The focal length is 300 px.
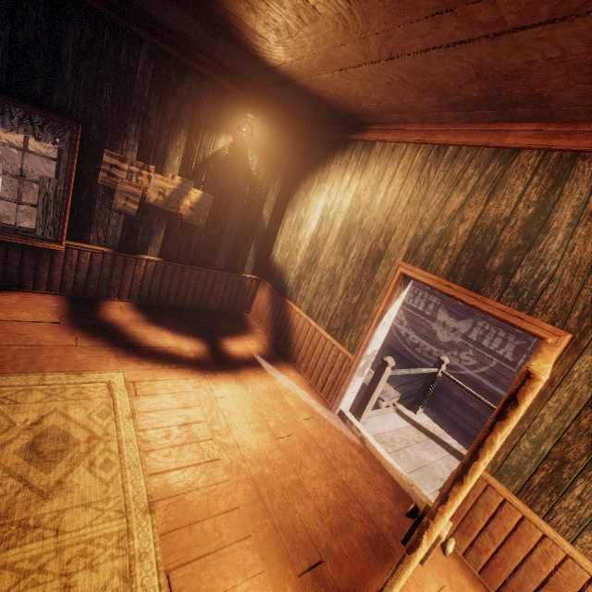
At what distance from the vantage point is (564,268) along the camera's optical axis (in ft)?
8.29

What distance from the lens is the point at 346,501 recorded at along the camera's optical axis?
2.97m

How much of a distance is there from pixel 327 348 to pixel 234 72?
4345 millimetres

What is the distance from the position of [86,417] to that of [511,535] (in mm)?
3936

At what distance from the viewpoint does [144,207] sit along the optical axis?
4676mm

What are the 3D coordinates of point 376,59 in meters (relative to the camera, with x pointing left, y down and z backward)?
(-0.74, -2.16, -2.71)

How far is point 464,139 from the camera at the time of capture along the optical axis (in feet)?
10.6

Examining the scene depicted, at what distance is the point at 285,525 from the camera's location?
253 centimetres

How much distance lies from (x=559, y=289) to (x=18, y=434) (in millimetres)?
4662

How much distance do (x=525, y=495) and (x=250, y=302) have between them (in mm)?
5167

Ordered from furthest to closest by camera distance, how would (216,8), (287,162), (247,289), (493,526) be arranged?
1. (247,289)
2. (287,162)
3. (216,8)
4. (493,526)

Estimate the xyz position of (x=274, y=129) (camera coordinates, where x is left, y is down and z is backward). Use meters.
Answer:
(0.38, -2.92, -5.21)

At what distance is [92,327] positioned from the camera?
13.4 ft

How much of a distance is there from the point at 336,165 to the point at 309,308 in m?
2.45

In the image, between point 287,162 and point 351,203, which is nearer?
point 351,203

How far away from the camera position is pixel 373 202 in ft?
13.9

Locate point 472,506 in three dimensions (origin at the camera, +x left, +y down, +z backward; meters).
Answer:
(-1.68, 2.00, -2.81)

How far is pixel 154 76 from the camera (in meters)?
4.06

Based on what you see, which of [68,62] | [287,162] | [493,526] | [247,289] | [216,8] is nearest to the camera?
[493,526]

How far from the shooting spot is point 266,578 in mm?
2137

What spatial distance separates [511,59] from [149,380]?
14.7 feet

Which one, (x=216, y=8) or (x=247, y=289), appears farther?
(x=247, y=289)

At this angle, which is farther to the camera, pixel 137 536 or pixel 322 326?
pixel 322 326
